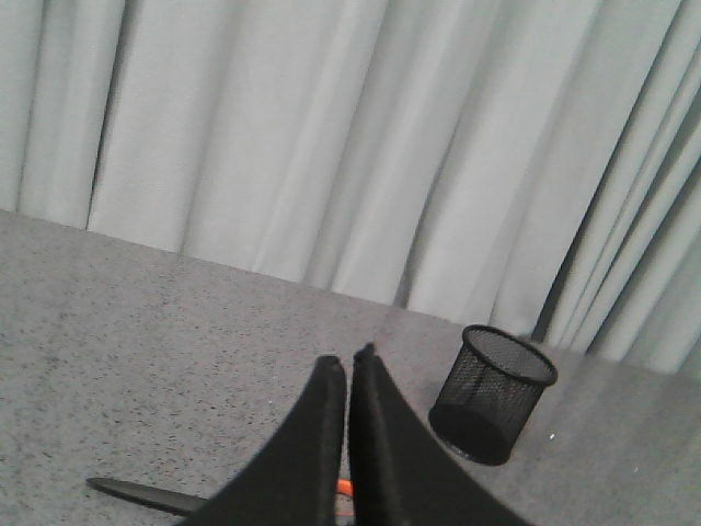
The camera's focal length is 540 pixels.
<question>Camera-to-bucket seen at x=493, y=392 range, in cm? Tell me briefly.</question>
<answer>The depth of the bucket seen at x=493, y=392 is 46.8 cm.</answer>
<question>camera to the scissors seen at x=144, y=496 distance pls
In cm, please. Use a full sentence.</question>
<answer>The estimated depth of the scissors seen at x=144, y=496 from the camera is 32.9 cm.</answer>
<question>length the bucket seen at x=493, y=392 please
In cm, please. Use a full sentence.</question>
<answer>The overall length of the bucket seen at x=493, y=392 works out to 12.0 cm.</answer>
